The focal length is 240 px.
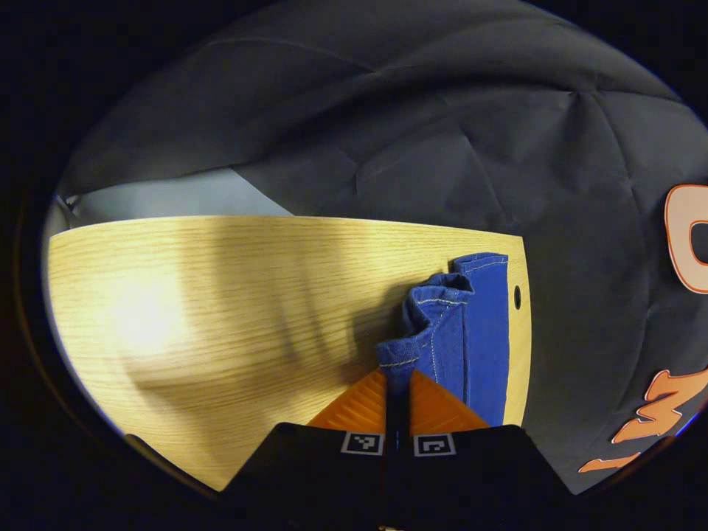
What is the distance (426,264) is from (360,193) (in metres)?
0.59

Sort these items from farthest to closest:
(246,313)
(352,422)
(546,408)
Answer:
(546,408) > (246,313) > (352,422)

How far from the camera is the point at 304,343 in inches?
5.36

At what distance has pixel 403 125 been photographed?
20.08 inches

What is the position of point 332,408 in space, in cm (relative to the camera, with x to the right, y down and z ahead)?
(-1.4, 7.5, 9.2)

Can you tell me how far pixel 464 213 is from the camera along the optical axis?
0.64 metres

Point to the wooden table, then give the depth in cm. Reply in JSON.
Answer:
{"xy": [223, 295], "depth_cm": 11.0}

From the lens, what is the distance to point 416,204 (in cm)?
69.0

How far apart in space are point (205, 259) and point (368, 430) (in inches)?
4.62

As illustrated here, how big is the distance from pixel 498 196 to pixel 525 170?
12.5 centimetres

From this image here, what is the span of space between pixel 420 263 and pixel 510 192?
538mm

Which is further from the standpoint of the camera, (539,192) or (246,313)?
(539,192)

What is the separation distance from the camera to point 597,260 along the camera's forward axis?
0.37 meters

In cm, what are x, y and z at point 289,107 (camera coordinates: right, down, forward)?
(-17.0, -40.3, 41.0)

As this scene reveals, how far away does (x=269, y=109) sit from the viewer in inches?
15.78

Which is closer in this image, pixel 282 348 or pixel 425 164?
pixel 282 348

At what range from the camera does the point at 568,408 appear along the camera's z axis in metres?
0.40

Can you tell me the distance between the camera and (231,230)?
0.381 feet
